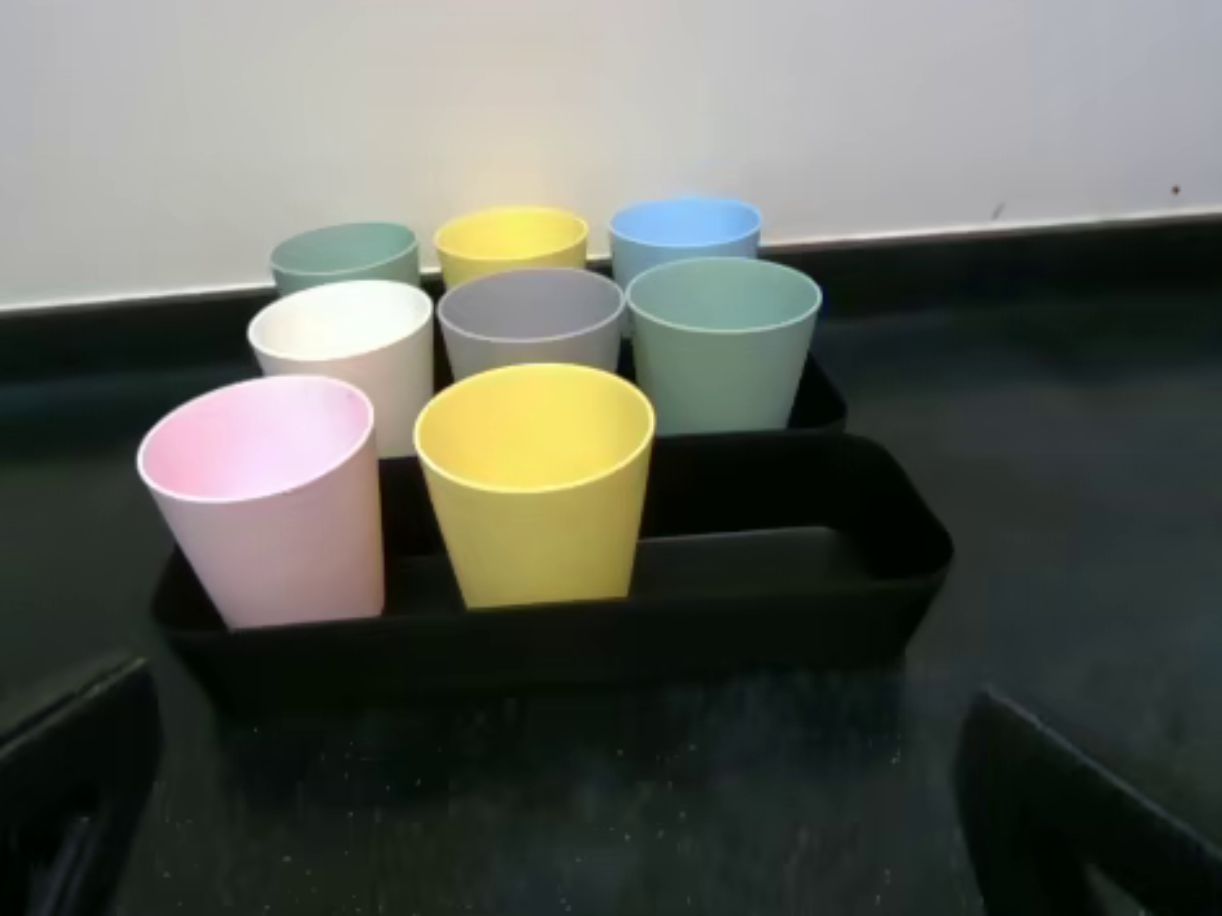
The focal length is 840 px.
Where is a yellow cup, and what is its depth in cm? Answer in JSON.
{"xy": [535, 432], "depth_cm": 28.3}
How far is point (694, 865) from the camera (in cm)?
22.7
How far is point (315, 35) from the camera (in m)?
0.42
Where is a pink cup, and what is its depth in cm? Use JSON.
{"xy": [258, 455], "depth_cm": 28.2}
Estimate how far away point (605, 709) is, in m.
0.27
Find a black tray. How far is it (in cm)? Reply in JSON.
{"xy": [795, 554], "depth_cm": 32.7}
